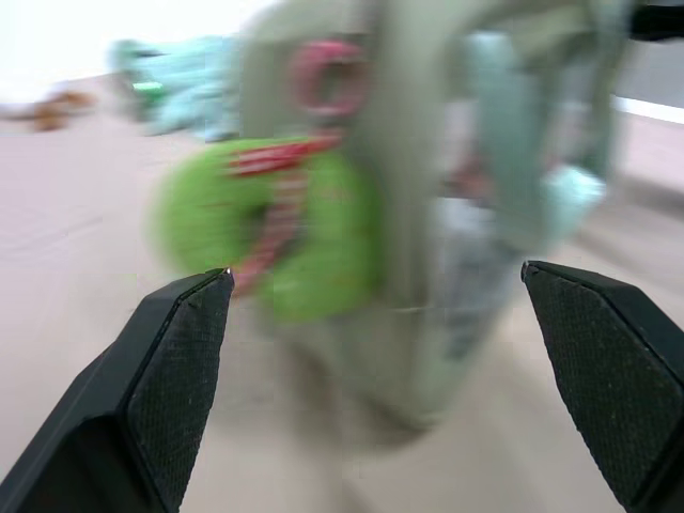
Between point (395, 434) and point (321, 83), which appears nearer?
point (321, 83)

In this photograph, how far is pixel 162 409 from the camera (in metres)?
0.065

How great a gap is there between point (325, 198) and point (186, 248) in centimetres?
4.6

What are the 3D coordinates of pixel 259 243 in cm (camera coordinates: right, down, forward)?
(-2.6, -0.4, 13.3)

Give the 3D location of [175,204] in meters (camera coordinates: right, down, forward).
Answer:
(-0.050, -0.016, 0.127)

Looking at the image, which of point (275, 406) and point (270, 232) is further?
point (275, 406)

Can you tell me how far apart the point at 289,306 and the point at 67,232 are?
226 mm

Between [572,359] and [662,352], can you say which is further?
[572,359]

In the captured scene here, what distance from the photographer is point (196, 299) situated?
80 mm

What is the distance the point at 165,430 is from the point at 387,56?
0.103 metres

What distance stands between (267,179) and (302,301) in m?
0.039

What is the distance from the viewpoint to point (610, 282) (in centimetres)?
7.7

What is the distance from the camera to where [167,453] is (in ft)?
0.214

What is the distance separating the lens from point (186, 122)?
0.432m

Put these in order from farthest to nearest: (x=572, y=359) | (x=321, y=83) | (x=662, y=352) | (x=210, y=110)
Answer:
(x=210, y=110) > (x=321, y=83) > (x=572, y=359) > (x=662, y=352)

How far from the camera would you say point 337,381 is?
0.190 metres

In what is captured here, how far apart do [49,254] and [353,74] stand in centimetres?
23.8

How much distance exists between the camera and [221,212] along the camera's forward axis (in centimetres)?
13.0

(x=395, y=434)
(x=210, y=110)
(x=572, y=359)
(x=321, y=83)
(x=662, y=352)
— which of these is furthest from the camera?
(x=210, y=110)

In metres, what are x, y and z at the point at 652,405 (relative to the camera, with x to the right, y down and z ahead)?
(0.045, 0.022, 0.061)

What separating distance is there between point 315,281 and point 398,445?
0.082 m

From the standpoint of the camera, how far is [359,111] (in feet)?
0.398

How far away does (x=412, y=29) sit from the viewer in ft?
0.369
